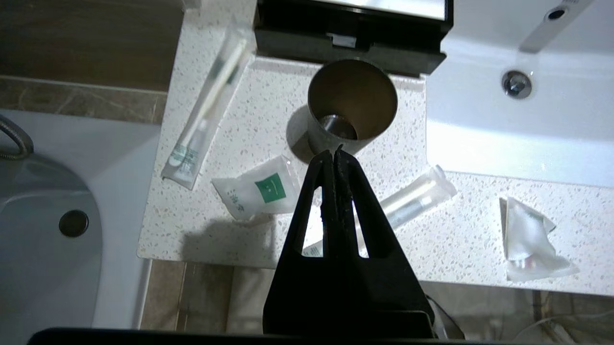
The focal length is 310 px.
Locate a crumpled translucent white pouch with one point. (528, 242)
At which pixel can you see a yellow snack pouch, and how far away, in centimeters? There isn't a yellow snack pouch in this view.
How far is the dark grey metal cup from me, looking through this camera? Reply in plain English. 33.7 cm or so.
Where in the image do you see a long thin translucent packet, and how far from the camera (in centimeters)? (206, 108), 35.2 cm
